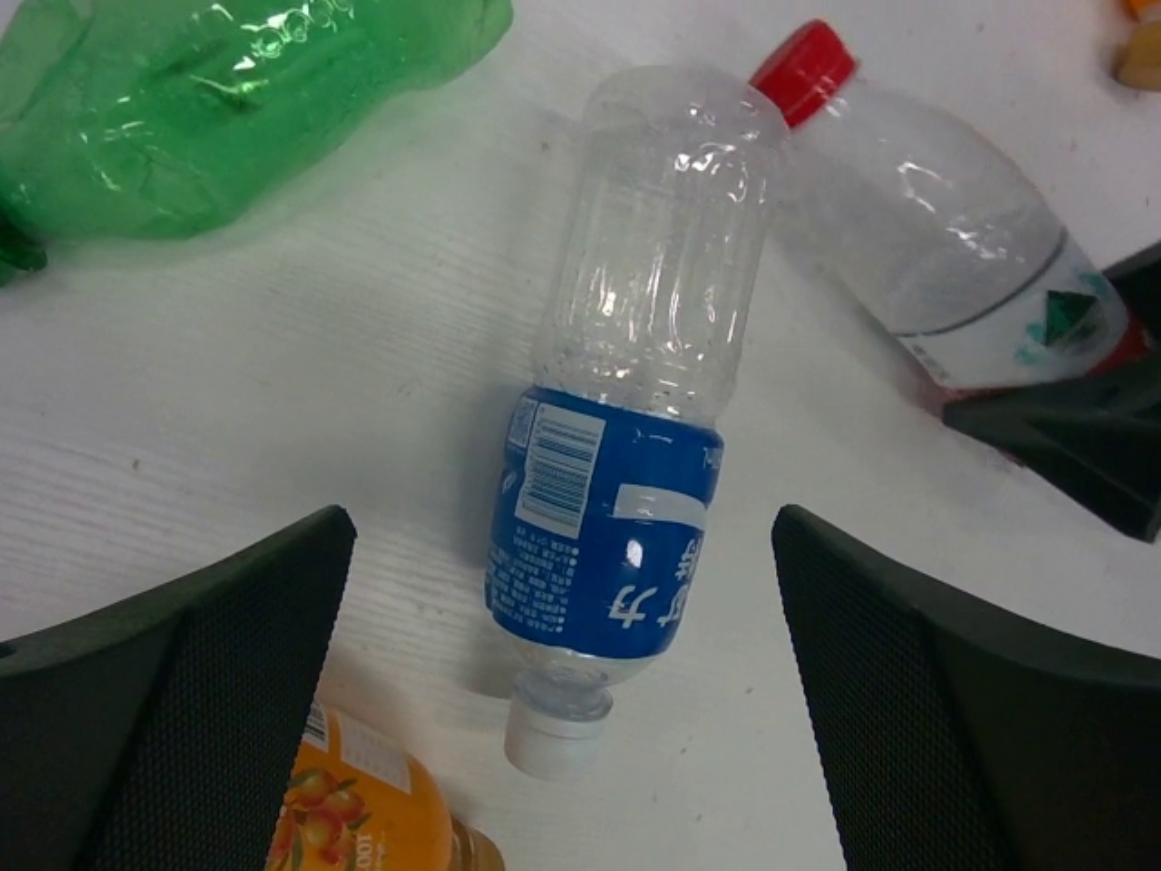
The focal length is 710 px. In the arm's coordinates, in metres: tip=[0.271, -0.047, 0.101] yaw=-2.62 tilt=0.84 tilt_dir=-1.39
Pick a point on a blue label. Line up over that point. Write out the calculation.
Blue label: pixel (606, 489)
Going straight down, the gripper lands at: (463, 497)
Gap right in the image ≈ 0.027 m
Gap up in the image ≈ 0.010 m
Image right, in the arm's axes = (cos(yaw), sin(yaw)) = (cos(-2.62), sin(-2.62)) = (-0.867, -0.498)
Image up, in the arm's axes = (-sin(yaw), cos(yaw)) = (0.498, -0.867)
Move = gap right × image right + gap up × image up = 0.027 × (-0.867, -0.498) + 0.010 × (0.498, -0.867) = (-0.018, -0.022) m
New position = tip + move = (0.271, -0.047) + (-0.018, -0.022) = (0.253, -0.069) m
Distance to move = √((-0.018)² + (-0.022)²) = 0.028 m
Lined up to begin with (within 0.02 m)? 0.028 ≥ 0.02, so no
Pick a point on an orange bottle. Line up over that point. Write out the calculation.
Orange bottle: pixel (365, 808)
Going straight down, the gripper lands at: (463, 497)
Gap right in the image ≈ -0.036 m
Gap up in the image ≈ -0.070 m
Image right, in the arm's axes = (cos(yaw), sin(yaw)) = (cos(-2.62), sin(-2.62)) = (-0.867, -0.498)
Image up, in the arm's axes = (-sin(yaw), cos(yaw)) = (0.498, -0.867)
Move = gap right × image right + gap up × image up = -0.036 × (-0.867, -0.498) + (-0.070) × (0.498, -0.867) = (-0.004, 0.079) m
New position = tip + move = (0.271, -0.047) + (-0.004, 0.079) = (0.267, 0.032) m
Distance to move = √((-0.004)² + 0.079²) = 0.079 m
Lined up to begin with (within 0.02 m)? 0.079 ≥ 0.02, so no
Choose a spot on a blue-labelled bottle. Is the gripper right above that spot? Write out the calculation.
Blue-labelled bottle: pixel (614, 445)
Going straight down, the gripper lands at: (463, 497)
Gap right in the image ≈ 0.029 m
Gap up in the image ≈ 0.021 m
Image right, in the arm's axes = (cos(yaw), sin(yaw)) = (cos(-2.62), sin(-2.62)) = (-0.867, -0.498)
Image up, in the arm's axes = (-sin(yaw), cos(yaw)) = (0.498, -0.867)
Move = gap right × image right + gap up × image up = 0.029 × (-0.867, -0.498) + 0.021 × (0.498, -0.867) = (-0.015, -0.033) m
New position = tip + move = (0.271, -0.047) + (-0.015, -0.033) = (0.256, -0.080) m
Distance to move = √((-0.015)² + (-0.033)²) = 0.036 m
Lined up (within 0.02 m)? 0.036 ≥ 0.02, so no
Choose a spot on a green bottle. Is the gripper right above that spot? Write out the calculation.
Green bottle: pixel (155, 117)
Going straight down, the gripper lands at: (463, 497)
Gap right in the image ≈ -0.080 m
Gap up in the image ≈ 0.096 m
Image right, in the arm's axes = (cos(yaw), sin(yaw)) = (cos(-2.62), sin(-2.62)) = (-0.867, -0.498)
Image up, in the arm's axes = (-sin(yaw), cos(yaw)) = (0.498, -0.867)
Move = gap right × image right + gap up × image up = -0.080 × (-0.867, -0.498) + 0.096 × (0.498, -0.867) = (0.117, -0.043) m
New position = tip + move = (0.271, -0.047) + (0.117, -0.043) = (0.388, -0.090) m
Distance to move = √(0.117² + (-0.043)²) = 0.125 m
Lined up (within 0.02 m)? 0.125 ≥ 0.02, so no
